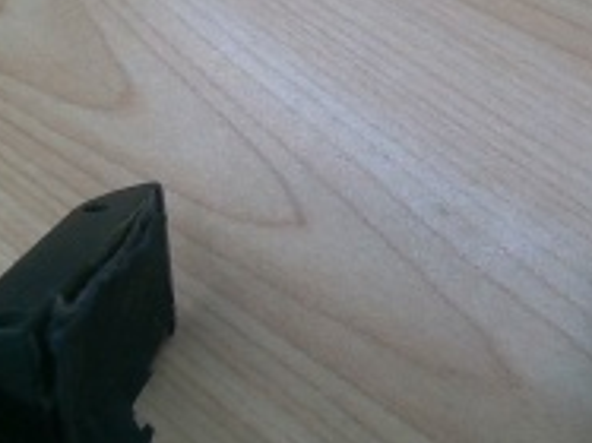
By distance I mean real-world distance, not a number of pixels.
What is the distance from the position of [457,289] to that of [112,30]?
82 mm

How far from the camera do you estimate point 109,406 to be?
0.073 metres

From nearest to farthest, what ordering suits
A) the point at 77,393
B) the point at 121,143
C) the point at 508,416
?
the point at 77,393
the point at 508,416
the point at 121,143

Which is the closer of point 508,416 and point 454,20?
point 508,416

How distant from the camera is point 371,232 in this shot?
0.368 ft

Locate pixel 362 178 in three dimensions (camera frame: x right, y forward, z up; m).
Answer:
(0.011, 0.116, 0.007)

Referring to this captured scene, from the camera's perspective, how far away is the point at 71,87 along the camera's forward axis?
130 millimetres

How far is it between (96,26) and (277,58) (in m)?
0.037

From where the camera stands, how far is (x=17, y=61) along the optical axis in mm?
134

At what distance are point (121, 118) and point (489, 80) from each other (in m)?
0.067

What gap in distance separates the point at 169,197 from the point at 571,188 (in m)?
0.068

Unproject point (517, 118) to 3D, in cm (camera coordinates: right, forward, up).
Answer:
(4.0, 11.8, 1.8)

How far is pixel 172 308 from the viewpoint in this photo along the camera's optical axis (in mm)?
107

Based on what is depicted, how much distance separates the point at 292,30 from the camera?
5.17 inches

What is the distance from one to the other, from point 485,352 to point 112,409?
55mm

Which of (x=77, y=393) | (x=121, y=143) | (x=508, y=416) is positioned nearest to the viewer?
(x=77, y=393)

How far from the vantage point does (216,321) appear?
109 millimetres

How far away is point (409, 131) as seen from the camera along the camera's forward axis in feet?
0.392

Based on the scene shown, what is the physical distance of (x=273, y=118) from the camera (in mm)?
123

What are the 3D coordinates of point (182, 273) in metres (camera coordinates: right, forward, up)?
(-0.018, 0.113, -0.008)

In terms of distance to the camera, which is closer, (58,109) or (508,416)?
(508,416)

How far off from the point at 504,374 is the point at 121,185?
0.070 meters

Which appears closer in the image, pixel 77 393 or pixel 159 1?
pixel 77 393
